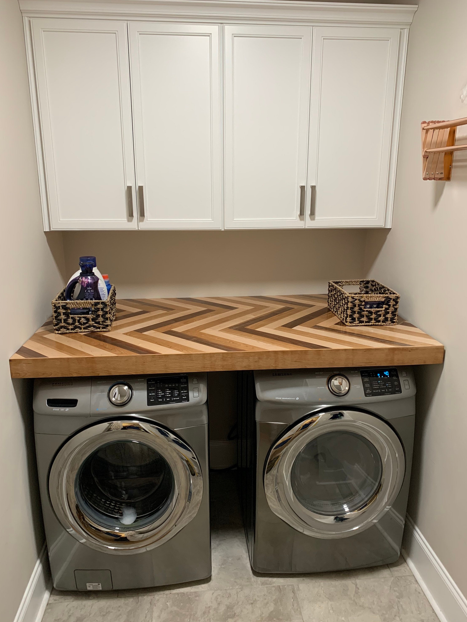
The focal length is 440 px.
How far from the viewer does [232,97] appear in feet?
6.18

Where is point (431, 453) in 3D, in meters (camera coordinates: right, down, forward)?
(0.82, 0.59, 1.81)

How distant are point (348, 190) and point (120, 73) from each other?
1.12 m

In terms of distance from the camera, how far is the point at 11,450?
5.08ft

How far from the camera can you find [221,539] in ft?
6.97

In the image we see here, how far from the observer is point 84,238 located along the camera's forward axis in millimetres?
2271

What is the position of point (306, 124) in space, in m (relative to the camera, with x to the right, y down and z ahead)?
(0.32, -0.83, 1.94)

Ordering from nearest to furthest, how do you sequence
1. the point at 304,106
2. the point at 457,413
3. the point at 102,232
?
1. the point at 457,413
2. the point at 304,106
3. the point at 102,232

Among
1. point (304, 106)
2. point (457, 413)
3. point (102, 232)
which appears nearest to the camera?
point (457, 413)

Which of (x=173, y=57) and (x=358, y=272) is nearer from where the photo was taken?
(x=173, y=57)

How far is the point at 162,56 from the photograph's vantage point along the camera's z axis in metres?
1.82

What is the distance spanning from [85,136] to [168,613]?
2.00m

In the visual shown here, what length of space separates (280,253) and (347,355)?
2.96 feet

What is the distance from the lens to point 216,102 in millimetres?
1883

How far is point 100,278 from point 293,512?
127cm

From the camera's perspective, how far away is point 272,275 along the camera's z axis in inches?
95.3

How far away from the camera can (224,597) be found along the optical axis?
1.82 meters

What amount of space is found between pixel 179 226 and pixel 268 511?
129 cm

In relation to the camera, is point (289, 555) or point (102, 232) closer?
point (289, 555)

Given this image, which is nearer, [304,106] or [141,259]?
[304,106]

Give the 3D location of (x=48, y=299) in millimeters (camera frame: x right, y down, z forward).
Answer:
(-849, -54, 2001)

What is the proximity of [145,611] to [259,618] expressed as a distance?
0.46 m

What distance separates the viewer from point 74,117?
72.8 inches
